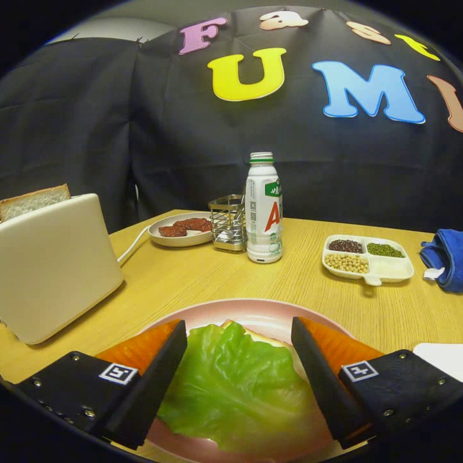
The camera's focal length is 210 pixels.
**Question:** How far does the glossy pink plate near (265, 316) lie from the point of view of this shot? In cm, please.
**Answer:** The camera is separated from the glossy pink plate near (265, 316) by 20.0 centimetres.

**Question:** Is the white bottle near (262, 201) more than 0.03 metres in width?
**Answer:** Yes.

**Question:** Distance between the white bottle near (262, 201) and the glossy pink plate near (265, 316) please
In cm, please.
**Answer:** distance from the white bottle near (262, 201) to the glossy pink plate near (265, 316) is roughly 19.2 centimetres

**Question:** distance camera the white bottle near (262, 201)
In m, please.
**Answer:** The white bottle near (262, 201) appears at a camera distance of 0.313 metres.

